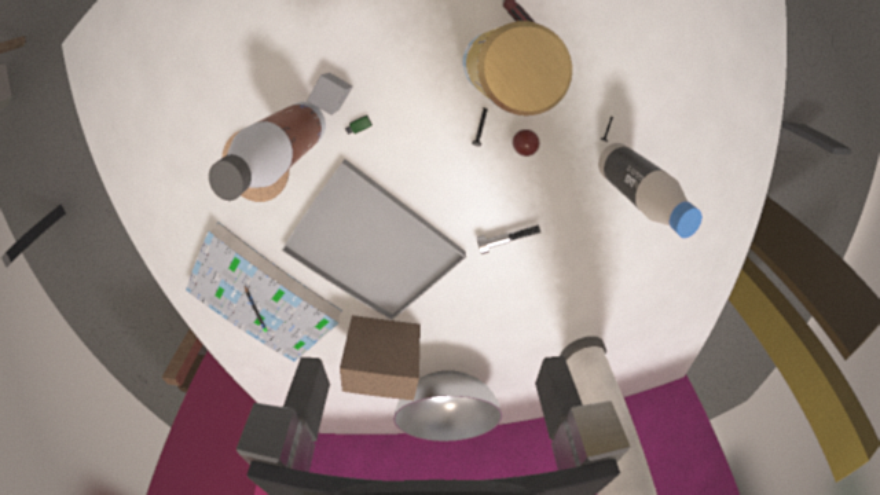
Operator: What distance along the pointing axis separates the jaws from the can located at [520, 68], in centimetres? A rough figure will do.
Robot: 14 cm along the approach axis.
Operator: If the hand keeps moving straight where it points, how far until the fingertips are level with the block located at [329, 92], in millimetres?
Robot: Around 231 mm forward.
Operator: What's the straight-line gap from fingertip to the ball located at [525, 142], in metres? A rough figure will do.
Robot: 0.26 m from the fingertips.
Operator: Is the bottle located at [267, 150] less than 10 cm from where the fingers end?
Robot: No.
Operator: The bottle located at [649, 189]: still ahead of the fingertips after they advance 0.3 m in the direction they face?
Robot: No.
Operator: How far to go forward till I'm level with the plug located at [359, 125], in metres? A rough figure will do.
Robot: 0.26 m.
